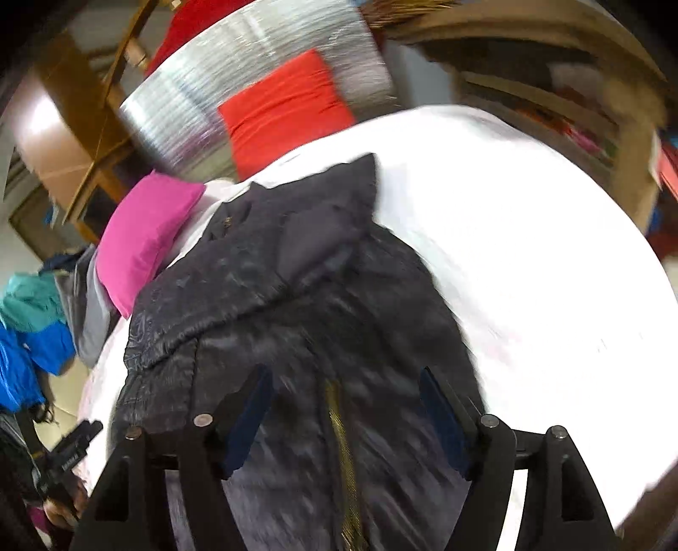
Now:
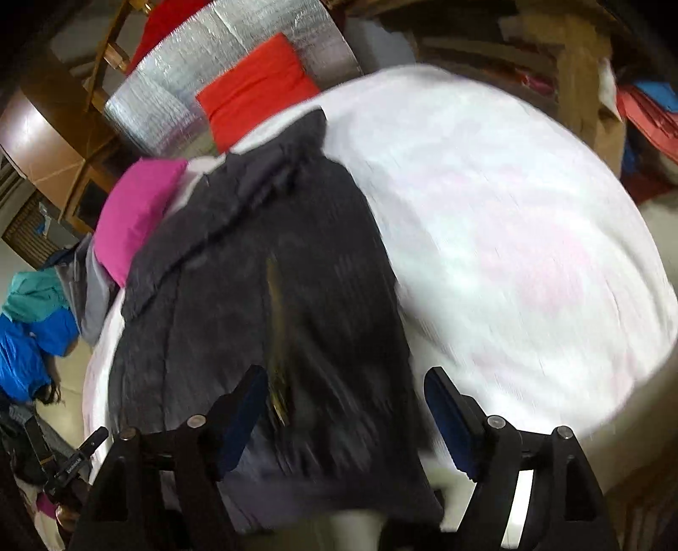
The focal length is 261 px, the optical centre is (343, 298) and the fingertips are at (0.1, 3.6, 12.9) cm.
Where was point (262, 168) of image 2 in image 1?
[310, 238]
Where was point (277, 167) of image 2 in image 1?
[333, 244]
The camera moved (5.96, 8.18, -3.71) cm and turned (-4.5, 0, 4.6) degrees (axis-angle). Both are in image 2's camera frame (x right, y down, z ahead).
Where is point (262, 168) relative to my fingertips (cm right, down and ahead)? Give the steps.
Same point in image 1: (310, 238)
Lens distortion: too large to triangulate
Depth by eye: about 25.7 cm
Right of the camera: about -9.1 cm
Down from the camera: about -14.6 cm
Offset = (right, down, depth) - fingertips = (-9.1, -14.6, 25.7) - (0.1, 3.6, 12.9) = (-9.2, -18.2, 12.8) cm
Is that point where the fingertips would close? no
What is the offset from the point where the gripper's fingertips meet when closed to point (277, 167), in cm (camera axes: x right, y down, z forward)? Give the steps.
Same point in image 1: (333, 244)
Lens distortion: too large to triangulate
Depth by eye: about 25.4 cm
Right of the camera: about -7.2 cm
Down from the camera: about -14.5 cm
Offset = (right, down, depth) - fingertips = (-7.2, -14.5, 25.4) - (0.1, 3.6, 12.9) = (-7.3, -18.1, 12.5) cm
Is that point where the fingertips would close? no
